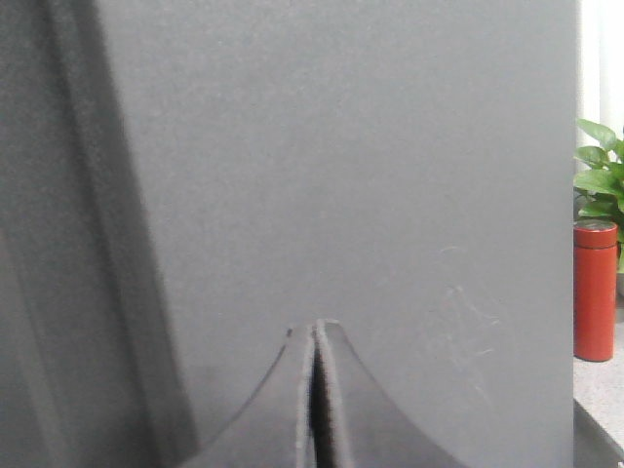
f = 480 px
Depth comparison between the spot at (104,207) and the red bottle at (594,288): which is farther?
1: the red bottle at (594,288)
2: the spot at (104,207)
1: the red bottle at (594,288)

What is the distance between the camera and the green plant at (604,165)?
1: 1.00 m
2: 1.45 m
1: 1.00 m

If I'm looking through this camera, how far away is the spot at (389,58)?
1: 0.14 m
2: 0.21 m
2: 0.21 m

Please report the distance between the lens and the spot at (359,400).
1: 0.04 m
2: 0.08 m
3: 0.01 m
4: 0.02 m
2: 0.08 m

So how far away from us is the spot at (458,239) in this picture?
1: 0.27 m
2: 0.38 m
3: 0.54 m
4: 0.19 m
1: 0.27 m

